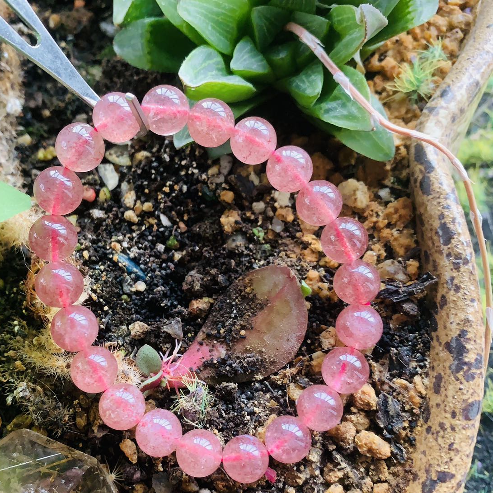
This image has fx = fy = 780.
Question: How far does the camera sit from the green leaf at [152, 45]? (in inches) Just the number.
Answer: 5.6

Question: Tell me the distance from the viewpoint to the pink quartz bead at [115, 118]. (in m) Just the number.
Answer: 0.133

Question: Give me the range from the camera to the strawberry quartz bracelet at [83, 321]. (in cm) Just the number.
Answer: 13.4

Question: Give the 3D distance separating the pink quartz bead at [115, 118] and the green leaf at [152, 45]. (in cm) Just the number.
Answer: 1.8

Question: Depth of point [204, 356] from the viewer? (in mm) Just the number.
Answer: 140

